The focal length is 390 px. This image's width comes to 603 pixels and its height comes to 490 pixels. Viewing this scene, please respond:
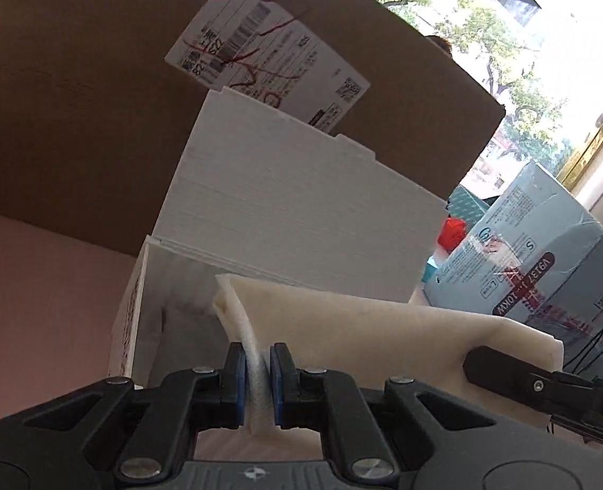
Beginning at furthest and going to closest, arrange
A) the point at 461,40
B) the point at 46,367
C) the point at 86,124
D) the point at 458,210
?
the point at 461,40
the point at 458,210
the point at 86,124
the point at 46,367

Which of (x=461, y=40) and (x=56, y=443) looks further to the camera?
(x=461, y=40)

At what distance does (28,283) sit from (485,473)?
31.1cm

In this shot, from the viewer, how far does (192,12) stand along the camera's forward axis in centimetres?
21.8

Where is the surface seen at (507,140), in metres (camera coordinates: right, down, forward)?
(1.812, -0.911, 3.021)

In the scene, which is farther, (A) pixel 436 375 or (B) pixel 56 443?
(A) pixel 436 375

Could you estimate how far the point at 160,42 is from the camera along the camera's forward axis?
0.736ft

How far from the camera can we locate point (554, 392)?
0.475 feet

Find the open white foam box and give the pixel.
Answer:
(135, 315)

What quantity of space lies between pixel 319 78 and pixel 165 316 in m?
0.200

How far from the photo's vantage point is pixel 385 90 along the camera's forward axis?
0.283 metres

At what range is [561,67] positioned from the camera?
102.36 inches

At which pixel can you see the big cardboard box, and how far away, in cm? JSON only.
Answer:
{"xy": [107, 89], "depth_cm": 23.4}

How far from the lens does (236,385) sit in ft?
0.329

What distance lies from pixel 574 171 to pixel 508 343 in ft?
10.365

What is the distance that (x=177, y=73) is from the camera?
24.1 cm

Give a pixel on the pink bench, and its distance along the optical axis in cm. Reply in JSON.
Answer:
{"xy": [42, 295], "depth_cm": 25.2}

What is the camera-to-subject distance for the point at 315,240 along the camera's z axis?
0.895 ft

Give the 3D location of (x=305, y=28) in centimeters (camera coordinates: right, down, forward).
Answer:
(0.6, -14.8, 24.2)

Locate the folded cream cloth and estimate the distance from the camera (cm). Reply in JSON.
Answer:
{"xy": [365, 331], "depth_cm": 16.9}

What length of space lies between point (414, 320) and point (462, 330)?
2.5 centimetres
